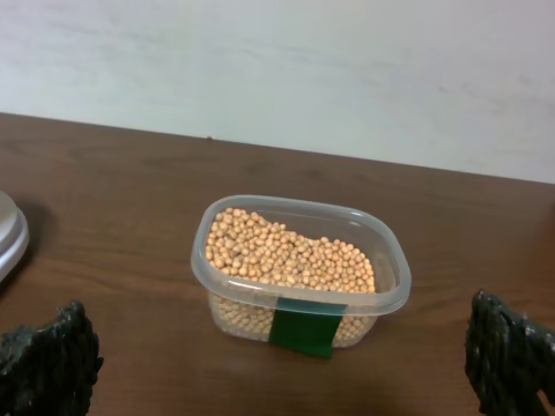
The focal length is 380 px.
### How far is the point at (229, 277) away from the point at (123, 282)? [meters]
It's about 0.129 m.

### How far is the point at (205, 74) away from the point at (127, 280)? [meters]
It's about 0.348 m.

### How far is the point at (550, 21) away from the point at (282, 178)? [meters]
It's about 0.442 m.

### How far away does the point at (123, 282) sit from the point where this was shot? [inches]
Its depth is about 12.5 in.

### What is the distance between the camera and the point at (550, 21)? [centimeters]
Somewhere near 53.2 cm.

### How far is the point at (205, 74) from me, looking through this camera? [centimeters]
I'd say 55.1 cm.

